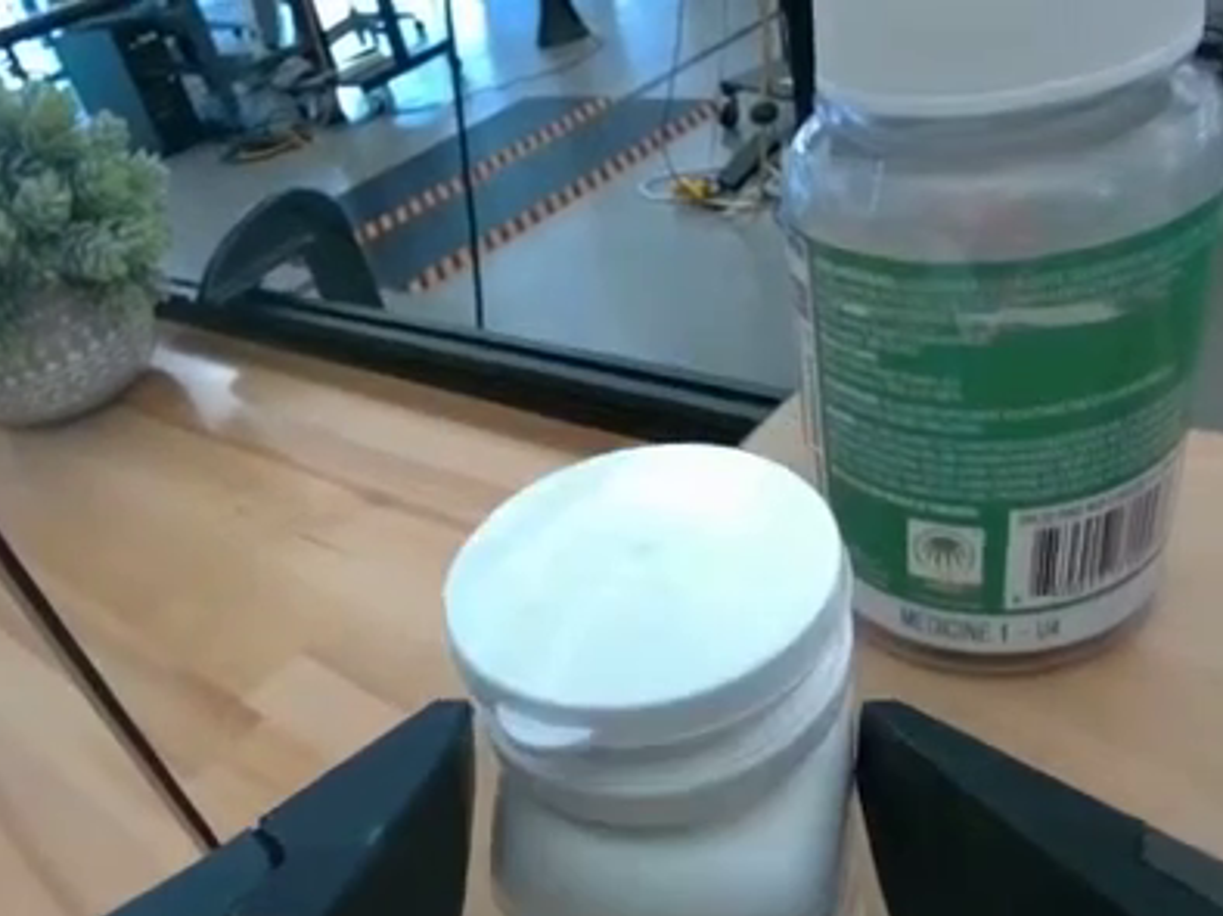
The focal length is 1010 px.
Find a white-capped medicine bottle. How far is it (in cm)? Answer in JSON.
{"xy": [668, 715], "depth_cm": 8.4}
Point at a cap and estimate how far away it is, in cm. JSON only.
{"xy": [647, 585], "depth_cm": 9.3}
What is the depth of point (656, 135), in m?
3.195
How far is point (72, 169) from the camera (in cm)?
41.5
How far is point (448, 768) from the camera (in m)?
0.090
